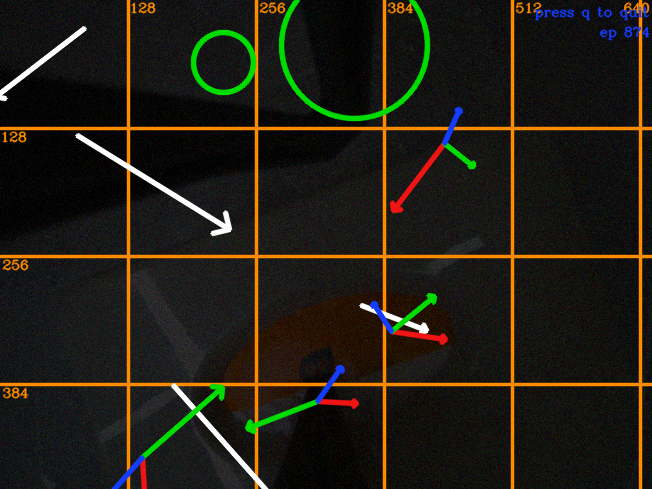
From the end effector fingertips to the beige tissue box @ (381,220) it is 62 millimeters.
